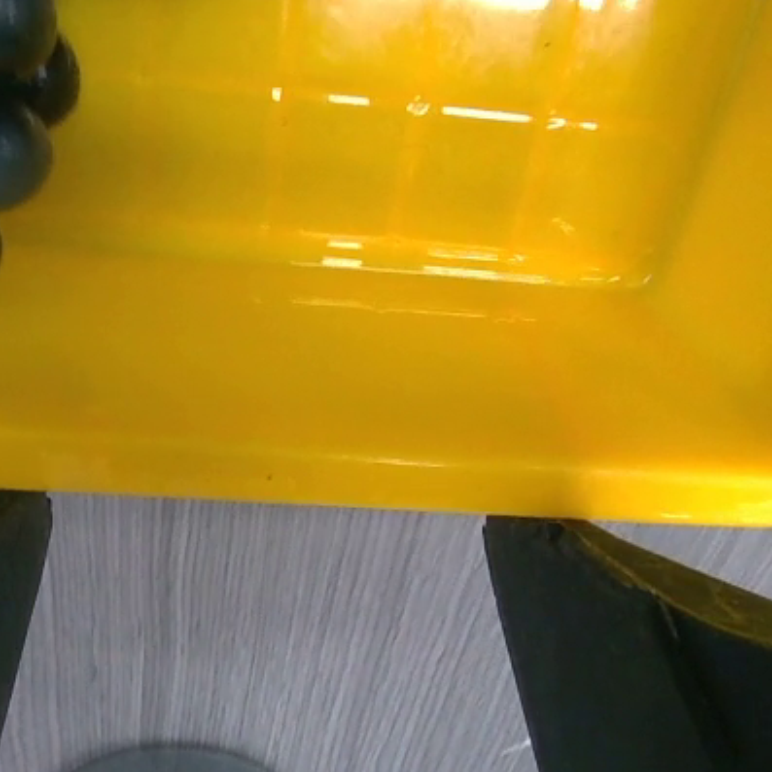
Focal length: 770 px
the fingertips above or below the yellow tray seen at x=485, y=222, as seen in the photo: below
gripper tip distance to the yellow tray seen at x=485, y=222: 2.8 inches
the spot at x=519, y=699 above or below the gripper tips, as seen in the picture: below
